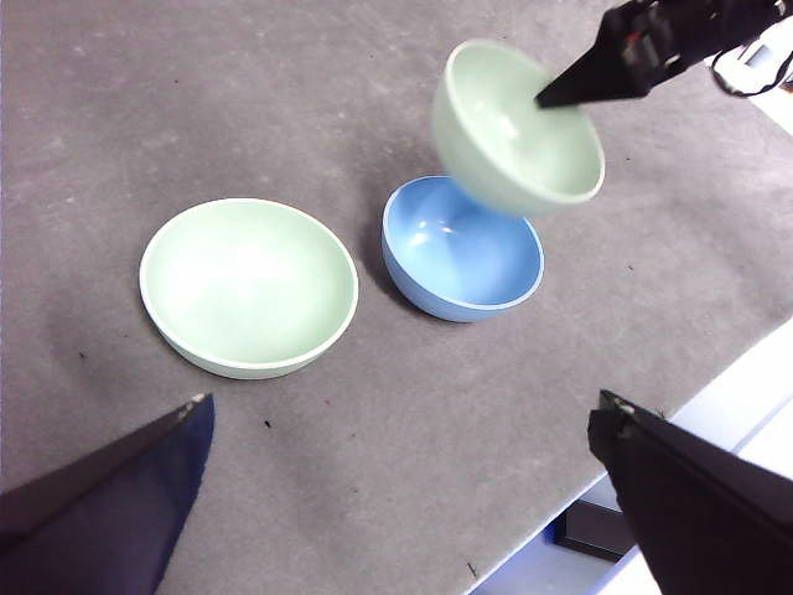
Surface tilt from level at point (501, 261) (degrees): 53
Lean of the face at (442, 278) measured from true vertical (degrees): 88
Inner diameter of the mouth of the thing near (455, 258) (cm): 12.6
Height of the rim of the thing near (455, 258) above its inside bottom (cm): 5.1
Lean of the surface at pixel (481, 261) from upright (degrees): 56
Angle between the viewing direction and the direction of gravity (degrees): 39
